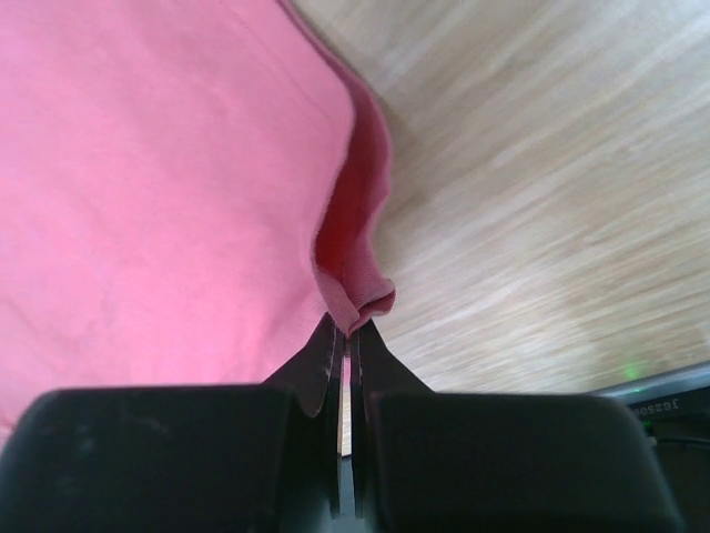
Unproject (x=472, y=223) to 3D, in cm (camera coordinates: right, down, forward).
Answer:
(4.5, -1.6, 16.8)

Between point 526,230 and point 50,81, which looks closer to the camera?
point 526,230

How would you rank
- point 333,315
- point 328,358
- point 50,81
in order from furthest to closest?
point 50,81 → point 333,315 → point 328,358

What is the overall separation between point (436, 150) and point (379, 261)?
58 millimetres

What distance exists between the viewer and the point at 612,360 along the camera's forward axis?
18.7cm

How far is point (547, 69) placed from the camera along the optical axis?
12.9 cm

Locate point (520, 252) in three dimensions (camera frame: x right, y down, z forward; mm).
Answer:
(64, -5, 169)

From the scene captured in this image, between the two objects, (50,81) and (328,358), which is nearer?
(328,358)

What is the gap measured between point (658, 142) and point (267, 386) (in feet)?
0.477

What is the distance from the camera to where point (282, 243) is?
0.655ft

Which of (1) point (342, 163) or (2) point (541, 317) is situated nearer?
(1) point (342, 163)

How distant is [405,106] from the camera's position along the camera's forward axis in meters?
0.148

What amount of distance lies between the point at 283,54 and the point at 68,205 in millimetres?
159

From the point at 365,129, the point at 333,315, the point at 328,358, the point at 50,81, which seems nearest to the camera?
the point at 328,358

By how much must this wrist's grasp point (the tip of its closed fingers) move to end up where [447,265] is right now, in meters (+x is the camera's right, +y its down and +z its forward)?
(0.041, -0.018, 0.034)

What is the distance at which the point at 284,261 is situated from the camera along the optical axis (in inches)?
8.13

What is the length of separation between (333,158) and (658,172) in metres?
0.109

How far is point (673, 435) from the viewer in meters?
0.182

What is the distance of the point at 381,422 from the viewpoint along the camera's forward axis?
0.036 metres

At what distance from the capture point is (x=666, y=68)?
4.72 inches

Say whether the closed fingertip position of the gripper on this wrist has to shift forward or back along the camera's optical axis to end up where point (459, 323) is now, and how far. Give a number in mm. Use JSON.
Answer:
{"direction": "forward", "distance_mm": 52}

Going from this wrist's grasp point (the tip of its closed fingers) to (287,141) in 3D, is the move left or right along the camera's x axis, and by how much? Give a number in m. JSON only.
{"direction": "left", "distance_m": 0.024}

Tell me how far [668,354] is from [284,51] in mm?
190

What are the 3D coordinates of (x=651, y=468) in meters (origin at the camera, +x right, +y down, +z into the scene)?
(0.021, 0.015, 0.031)

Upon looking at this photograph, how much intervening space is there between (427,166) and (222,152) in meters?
0.085

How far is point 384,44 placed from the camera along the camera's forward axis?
139 millimetres

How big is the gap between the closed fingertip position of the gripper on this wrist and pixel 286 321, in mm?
90
